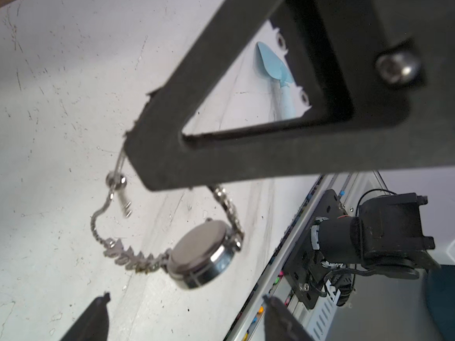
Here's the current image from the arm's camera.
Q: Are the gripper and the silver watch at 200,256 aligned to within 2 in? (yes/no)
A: yes
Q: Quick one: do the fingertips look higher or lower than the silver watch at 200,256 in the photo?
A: lower
